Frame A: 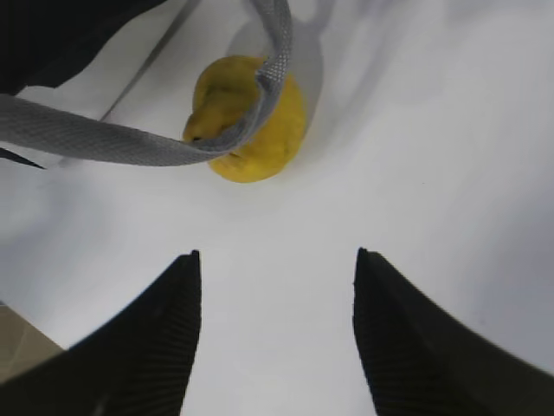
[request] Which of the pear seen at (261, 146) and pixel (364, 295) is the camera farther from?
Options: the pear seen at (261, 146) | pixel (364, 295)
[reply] the pear seen at (261, 146)
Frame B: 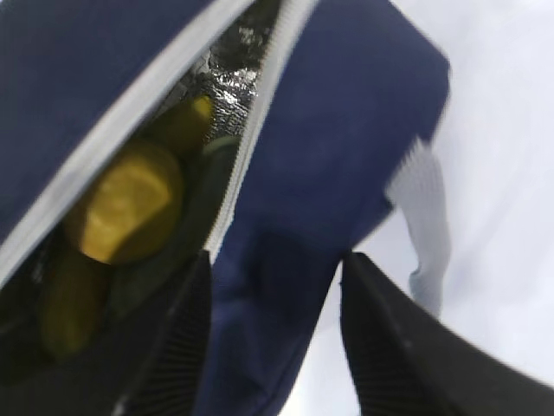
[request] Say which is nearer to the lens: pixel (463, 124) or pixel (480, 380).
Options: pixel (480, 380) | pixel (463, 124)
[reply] pixel (480, 380)
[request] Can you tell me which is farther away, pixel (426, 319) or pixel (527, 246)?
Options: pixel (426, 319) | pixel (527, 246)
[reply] pixel (527, 246)
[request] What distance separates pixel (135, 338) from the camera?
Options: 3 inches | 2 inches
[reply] 3 inches
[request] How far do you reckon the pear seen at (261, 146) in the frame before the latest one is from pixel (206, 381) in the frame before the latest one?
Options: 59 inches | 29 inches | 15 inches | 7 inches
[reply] 7 inches
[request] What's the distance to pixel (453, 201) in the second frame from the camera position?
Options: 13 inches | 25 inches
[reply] 13 inches
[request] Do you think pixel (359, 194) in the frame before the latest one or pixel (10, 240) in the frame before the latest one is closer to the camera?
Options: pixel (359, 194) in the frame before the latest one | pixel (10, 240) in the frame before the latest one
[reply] pixel (359, 194) in the frame before the latest one
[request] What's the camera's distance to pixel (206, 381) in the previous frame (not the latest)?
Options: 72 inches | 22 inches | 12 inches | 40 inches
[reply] 12 inches
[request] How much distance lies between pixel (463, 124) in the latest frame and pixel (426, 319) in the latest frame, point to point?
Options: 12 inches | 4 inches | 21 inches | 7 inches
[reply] 12 inches
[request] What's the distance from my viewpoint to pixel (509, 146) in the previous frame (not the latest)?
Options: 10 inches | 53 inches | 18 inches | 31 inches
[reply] 10 inches
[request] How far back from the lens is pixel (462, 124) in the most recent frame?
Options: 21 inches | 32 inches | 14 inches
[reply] 14 inches
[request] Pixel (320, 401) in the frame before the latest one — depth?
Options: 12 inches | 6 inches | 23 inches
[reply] 12 inches
